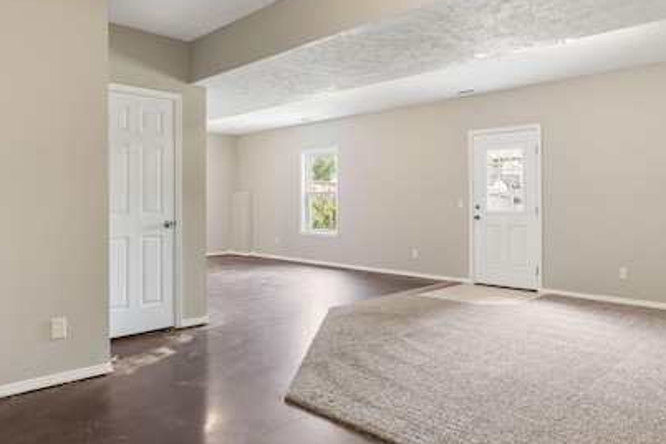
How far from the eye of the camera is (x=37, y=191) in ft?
9.95

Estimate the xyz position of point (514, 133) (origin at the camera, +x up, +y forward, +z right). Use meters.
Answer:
(1.11, 5.99, 2.26)

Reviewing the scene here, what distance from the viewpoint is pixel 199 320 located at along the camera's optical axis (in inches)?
180

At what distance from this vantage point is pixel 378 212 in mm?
7663

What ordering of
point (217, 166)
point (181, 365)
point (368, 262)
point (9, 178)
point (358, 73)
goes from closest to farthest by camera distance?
point (9, 178), point (181, 365), point (358, 73), point (368, 262), point (217, 166)

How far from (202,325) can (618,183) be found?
4.49 m

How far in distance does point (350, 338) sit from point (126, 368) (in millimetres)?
1646

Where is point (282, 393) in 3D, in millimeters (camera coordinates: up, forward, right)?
(-1008, 2965, -293)

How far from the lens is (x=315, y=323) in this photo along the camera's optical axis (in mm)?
4584

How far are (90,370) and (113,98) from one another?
2.08 meters

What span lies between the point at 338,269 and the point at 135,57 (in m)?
4.80

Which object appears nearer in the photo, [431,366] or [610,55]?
[431,366]

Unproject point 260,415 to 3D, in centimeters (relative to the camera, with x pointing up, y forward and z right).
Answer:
(-102, 267, -38)

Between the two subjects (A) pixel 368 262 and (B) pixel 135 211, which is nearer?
(B) pixel 135 211

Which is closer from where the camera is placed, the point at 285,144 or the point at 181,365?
the point at 181,365

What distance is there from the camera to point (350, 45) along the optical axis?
3364 mm

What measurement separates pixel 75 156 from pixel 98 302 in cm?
96

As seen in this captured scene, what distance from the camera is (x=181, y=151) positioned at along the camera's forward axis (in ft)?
14.4

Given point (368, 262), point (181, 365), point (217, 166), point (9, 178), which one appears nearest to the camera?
point (9, 178)

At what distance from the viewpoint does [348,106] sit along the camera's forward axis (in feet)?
23.4

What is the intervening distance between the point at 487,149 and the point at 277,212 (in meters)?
4.35

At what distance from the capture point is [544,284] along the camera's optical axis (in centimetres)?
581

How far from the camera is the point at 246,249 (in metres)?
9.89
